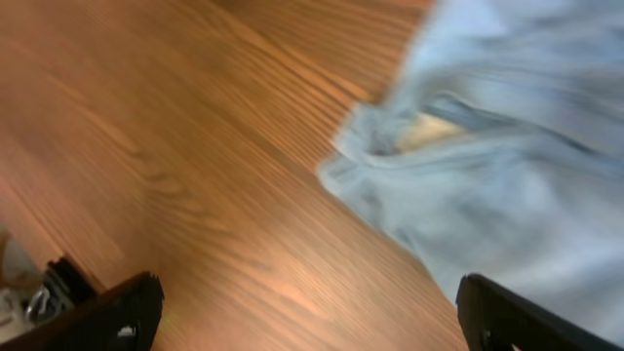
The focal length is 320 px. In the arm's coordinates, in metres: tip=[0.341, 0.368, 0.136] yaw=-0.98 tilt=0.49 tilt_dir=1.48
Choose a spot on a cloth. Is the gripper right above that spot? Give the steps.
Cloth: at (497, 201)
Going straight down, the gripper lands at: (387, 201)
Gap right in the image ≈ 0.069 m
Gap up in the image ≈ 0.006 m
Image right, in the arm's axes = (cos(yaw), sin(yaw)) = (cos(-0.98), sin(-0.98)) = (0.557, -0.830)
Image up, in the arm's axes = (-sin(yaw), cos(yaw)) = (0.830, 0.557)
Move = gap right × image right + gap up × image up = 0.069 × (0.557, -0.830) + 0.006 × (0.830, 0.557) = (0.043, -0.054) m
Goal = tip + move = (0.341, 0.368) + (0.043, -0.054) = (0.384, 0.314) m
Length of the move = √(0.043² + (-0.054)²) = 0.069 m
Lined up (within 0.02 m)? 0.069 ≥ 0.02, so no
